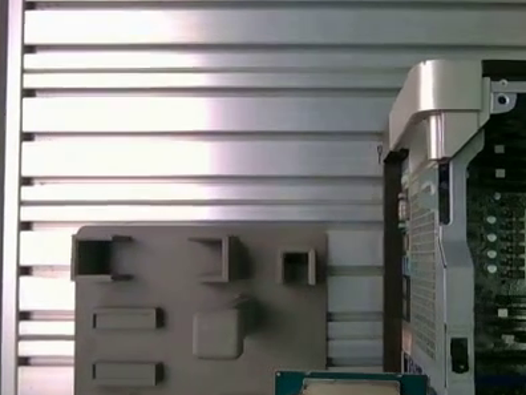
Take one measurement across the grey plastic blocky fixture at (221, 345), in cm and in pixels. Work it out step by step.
Physical size ~ 21.8 cm
Endpoints: (75, 347), (326, 345)
Apparent size = sqrt((326 - 75)**2 + (347 - 345)**2) = 251 px
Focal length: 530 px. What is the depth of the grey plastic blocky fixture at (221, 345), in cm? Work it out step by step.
Distance from the camera = focal length * physical size / apparent size = 530 * 21.8 / 251 = 46.0 cm
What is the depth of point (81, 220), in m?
0.469
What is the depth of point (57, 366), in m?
0.463
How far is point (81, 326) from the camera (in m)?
0.456
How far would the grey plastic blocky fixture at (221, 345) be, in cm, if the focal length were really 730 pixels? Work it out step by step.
Distance from the camera = focal length * physical size / apparent size = 730 * 21.8 / 251 = 63.4 cm
